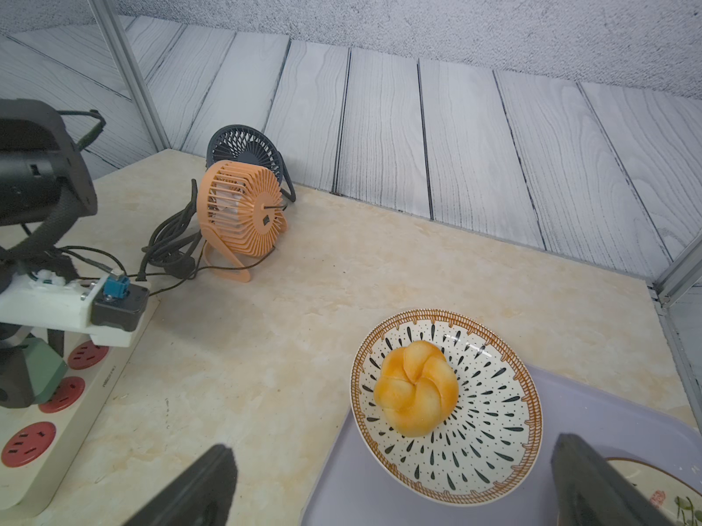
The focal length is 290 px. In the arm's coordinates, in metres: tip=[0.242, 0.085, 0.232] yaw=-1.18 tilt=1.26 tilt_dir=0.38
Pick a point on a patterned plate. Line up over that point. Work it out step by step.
Patterned plate: pixel (464, 464)
Going straight down, the gripper lands: below the image
Offset right in the image ≈ 0.091 m
Offset up in the image ≈ 0.056 m
Image right, in the arm's axes = (cos(yaw), sin(yaw)) = (cos(-1.18), sin(-1.18)) = (0.381, -0.925)
Image up, in the arm's axes = (-sin(yaw), cos(yaw)) = (0.925, 0.381)
Move = offset right × image right + offset up × image up = 0.091 × (0.381, -0.925) + 0.056 × (0.925, 0.381) = (0.086, -0.063) m
Target = tip + move = (0.242, 0.085) + (0.086, -0.063) = (0.328, 0.022) m
Distance to move = √(0.086² + (-0.063)²) = 0.107 m
Already lined up (within 0.02 m)? 0.107 ≥ 0.02, so no
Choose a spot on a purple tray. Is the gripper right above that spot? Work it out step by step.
Purple tray: pixel (625, 430)
Going straight down, the gripper lands: below the image
Offset right in the image ≈ 0.283 m
Offset up in the image ≈ 0.096 m
Image right, in the arm's axes = (cos(yaw), sin(yaw)) = (cos(-1.18), sin(-1.18)) = (0.381, -0.925)
Image up, in the arm's axes = (-sin(yaw), cos(yaw)) = (0.925, 0.381)
Move = offset right × image right + offset up × image up = 0.283 × (0.381, -0.925) + 0.096 × (0.925, 0.381) = (0.197, -0.225) m
Target = tip + move = (0.242, 0.085) + (0.197, -0.225) = (0.439, -0.140) m
Distance to move = √(0.197² + (-0.225)²) = 0.299 m
Lined up (within 0.02 m)? 0.299 ≥ 0.02, so no
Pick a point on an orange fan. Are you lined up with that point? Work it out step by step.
Orange fan: pixel (239, 196)
Going straight down, the gripper lands: below the image
Offset right in the image ≈ -0.185 m
Offset up in the image ≈ 0.323 m
Image right, in the arm's axes = (cos(yaw), sin(yaw)) = (cos(-1.18), sin(-1.18)) = (0.381, -0.925)
Image up, in the arm's axes = (-sin(yaw), cos(yaw)) = (0.925, 0.381)
Move = offset right × image right + offset up × image up = -0.185 × (0.381, -0.925) + 0.323 × (0.925, 0.381) = (0.228, 0.294) m
Target = tip + move = (0.242, 0.085) + (0.228, 0.294) = (0.470, 0.379) m
Distance to move = √(0.228² + 0.294²) = 0.372 m
Lined up (within 0.02 m)? 0.372 ≥ 0.02, so no
